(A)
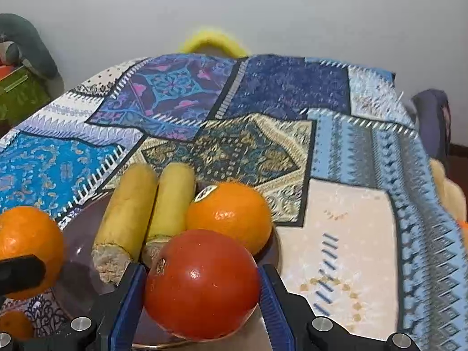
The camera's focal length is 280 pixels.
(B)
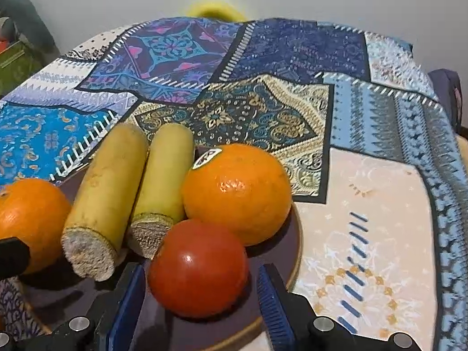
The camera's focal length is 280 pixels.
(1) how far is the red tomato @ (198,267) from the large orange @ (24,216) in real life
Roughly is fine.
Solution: 9 cm
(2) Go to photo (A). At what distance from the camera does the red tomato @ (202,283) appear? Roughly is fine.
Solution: 10 cm
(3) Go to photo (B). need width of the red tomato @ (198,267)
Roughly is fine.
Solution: 4 cm
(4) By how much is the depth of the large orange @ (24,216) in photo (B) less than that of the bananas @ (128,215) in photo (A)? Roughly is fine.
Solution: 7 cm
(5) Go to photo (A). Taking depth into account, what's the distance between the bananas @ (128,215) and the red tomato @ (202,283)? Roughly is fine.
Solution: 11 cm
